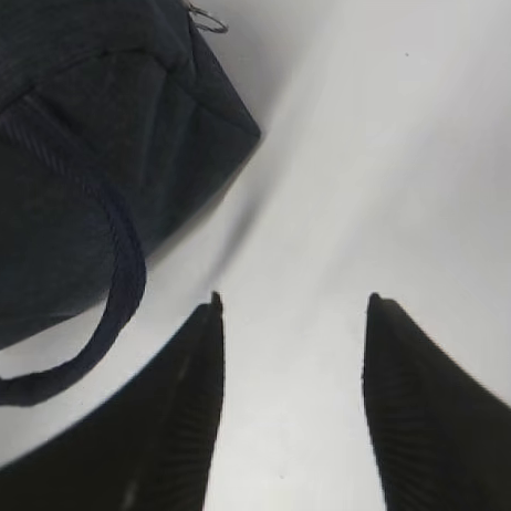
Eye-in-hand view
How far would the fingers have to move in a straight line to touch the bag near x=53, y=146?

14.6 cm

